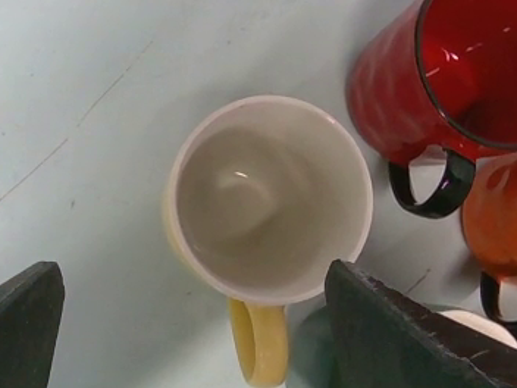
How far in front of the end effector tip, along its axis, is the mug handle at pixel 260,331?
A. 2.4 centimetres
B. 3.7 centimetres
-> A. 2.4 centimetres
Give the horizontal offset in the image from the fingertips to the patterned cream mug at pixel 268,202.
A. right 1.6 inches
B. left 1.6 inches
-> A. right 1.6 inches
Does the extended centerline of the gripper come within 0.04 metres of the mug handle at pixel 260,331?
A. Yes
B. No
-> B. No
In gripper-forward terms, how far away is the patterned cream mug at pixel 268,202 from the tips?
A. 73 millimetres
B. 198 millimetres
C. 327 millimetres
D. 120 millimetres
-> D. 120 millimetres
